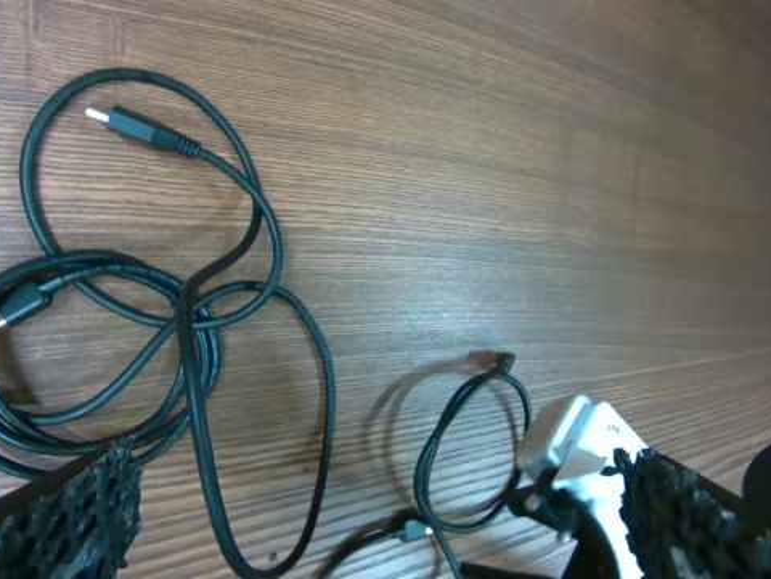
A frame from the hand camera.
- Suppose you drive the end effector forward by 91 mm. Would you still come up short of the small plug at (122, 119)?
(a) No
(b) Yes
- (b) Yes
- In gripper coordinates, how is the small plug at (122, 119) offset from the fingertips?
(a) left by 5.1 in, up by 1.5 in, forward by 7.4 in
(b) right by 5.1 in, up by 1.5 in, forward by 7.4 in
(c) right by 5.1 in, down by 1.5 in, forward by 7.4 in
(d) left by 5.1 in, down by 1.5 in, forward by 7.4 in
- (a) left by 5.1 in, up by 1.5 in, forward by 7.4 in
